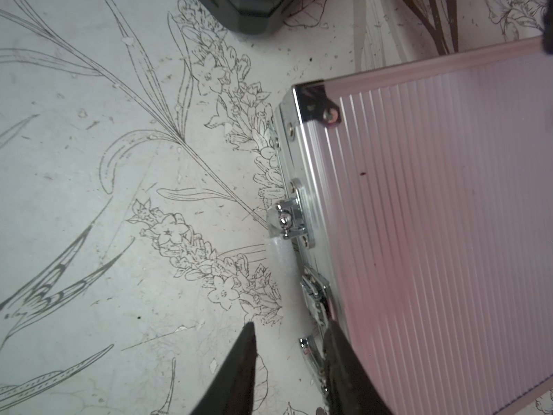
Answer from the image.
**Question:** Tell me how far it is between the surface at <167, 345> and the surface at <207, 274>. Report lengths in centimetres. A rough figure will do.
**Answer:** 5 centimetres

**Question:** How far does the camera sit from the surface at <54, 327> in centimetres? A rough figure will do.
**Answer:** 14 centimetres

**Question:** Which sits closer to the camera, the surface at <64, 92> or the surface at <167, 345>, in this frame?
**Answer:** the surface at <64, 92>

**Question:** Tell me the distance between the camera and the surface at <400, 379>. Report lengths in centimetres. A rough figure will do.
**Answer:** 12 centimetres

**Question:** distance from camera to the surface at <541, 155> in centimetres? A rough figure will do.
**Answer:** 13 centimetres

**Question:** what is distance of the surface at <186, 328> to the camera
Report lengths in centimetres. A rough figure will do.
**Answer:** 16 centimetres

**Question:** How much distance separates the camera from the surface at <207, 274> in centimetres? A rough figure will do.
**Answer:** 16 centimetres

